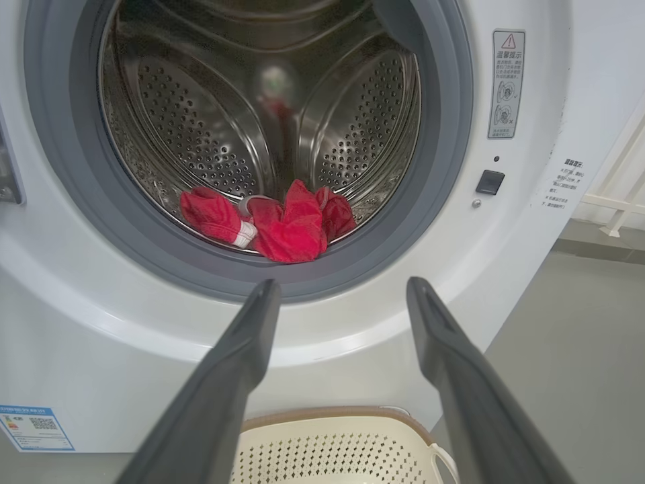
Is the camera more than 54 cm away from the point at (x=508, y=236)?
No
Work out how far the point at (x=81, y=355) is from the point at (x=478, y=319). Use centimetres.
Roughly 42.1 cm in a straight line.
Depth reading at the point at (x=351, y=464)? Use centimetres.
The point at (x=351, y=464) sits about 47.5 cm away.
